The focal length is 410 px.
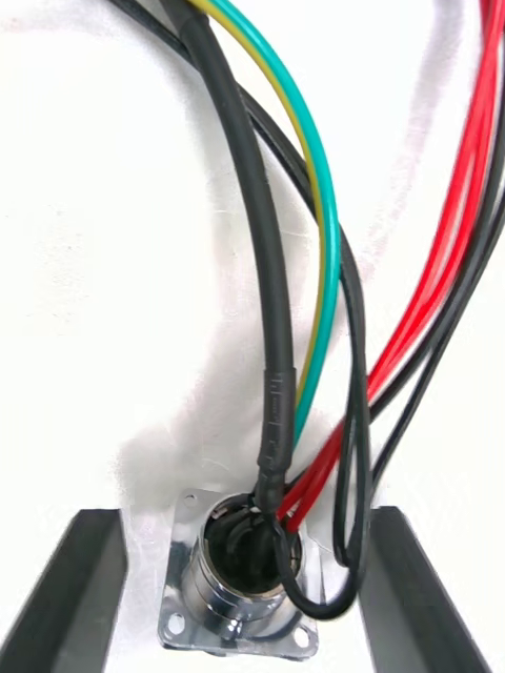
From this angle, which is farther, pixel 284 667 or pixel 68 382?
pixel 284 667

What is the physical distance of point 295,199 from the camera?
0.085 metres

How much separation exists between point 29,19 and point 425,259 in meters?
0.092

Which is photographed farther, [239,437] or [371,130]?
[239,437]

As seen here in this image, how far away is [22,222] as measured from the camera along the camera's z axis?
9.0cm

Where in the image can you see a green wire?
(316, 211)

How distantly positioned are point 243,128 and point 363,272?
0.041 m

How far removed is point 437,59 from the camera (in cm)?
7.6

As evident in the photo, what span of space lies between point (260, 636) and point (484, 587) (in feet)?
0.208

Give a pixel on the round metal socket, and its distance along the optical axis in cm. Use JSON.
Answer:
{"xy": [234, 584], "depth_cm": 8.5}

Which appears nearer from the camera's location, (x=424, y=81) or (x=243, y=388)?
(x=424, y=81)

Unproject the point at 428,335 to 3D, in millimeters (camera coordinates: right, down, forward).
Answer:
(36, 0, 82)

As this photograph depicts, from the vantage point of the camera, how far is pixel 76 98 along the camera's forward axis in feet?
0.271

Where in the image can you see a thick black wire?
(259, 262)

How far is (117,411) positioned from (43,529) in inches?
1.75

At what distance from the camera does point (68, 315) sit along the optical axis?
96mm

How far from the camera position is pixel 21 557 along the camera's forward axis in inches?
4.60

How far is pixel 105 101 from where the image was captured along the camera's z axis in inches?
3.24

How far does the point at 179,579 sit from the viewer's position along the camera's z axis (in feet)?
0.313

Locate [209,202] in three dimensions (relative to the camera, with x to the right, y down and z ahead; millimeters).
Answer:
(-8, -28, 87)
